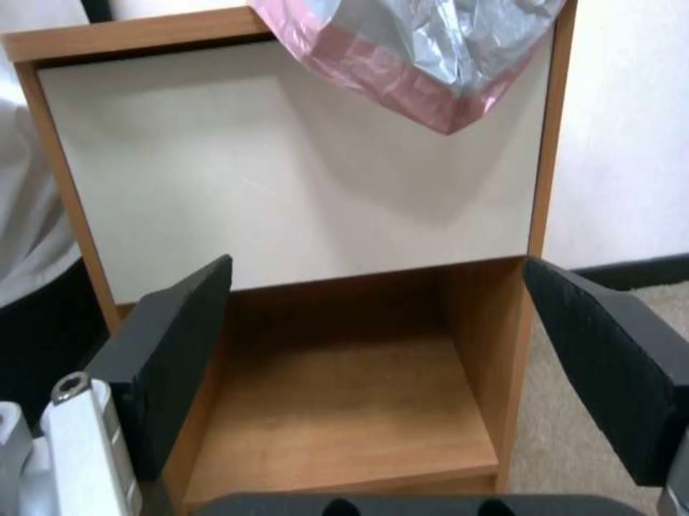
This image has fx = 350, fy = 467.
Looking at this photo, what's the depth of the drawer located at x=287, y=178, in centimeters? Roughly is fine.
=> The depth is 27 cm.
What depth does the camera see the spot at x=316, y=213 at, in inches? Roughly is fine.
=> That's 11 in.
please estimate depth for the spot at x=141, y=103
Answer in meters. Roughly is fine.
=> The depth is 0.24 m.
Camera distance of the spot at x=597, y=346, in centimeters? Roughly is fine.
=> Maybe 9 cm.
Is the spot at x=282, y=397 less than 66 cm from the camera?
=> yes
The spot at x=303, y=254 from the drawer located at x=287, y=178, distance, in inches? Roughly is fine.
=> Estimated: 2 in.
